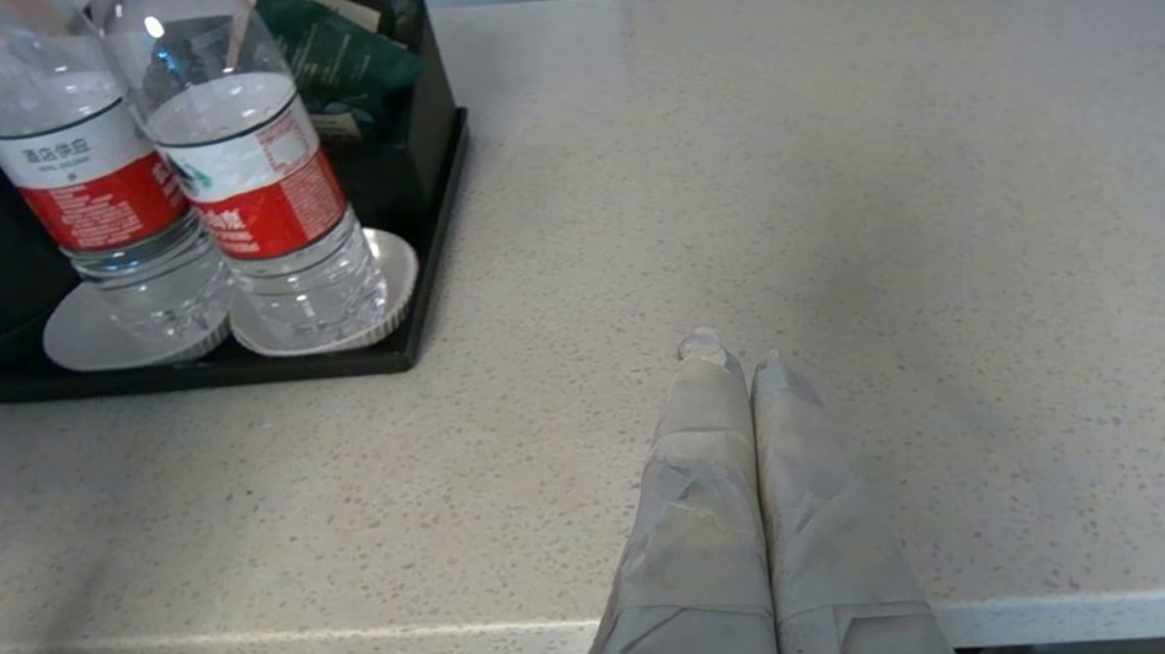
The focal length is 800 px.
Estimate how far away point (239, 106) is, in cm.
31.1
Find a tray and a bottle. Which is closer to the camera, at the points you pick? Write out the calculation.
Tray: at (32, 381), depth ≈ 36.7 cm
Bottle: at (197, 58), depth ≈ 29.8 cm
Depths: 29.8 < 36.7
Answer: bottle
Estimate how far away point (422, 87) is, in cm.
44.9
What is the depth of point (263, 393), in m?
0.35
